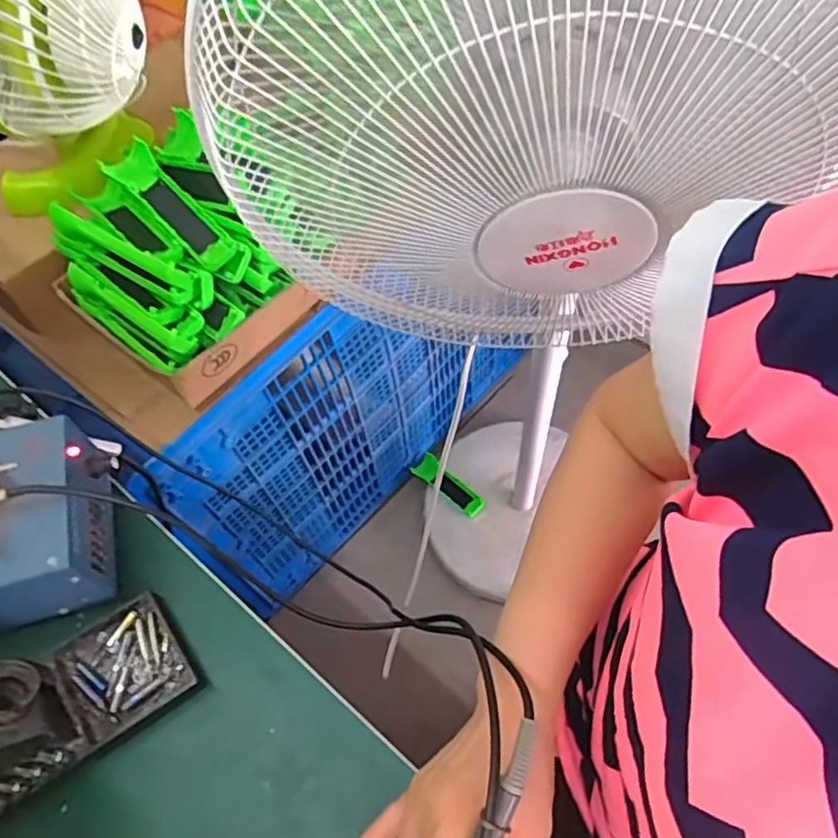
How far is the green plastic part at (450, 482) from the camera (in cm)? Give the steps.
Opposite edges: (419, 460), (478, 516)
Physical size ≈ 15.5 cm
Apparent size = sqrt((478 - 419)^2 + (516 - 460)^2) = 81 px
Focal length ≈ 640 px
Depth = focal length * physical size / apparent size = 640 * 15.5 / 81 = 122.5 cm
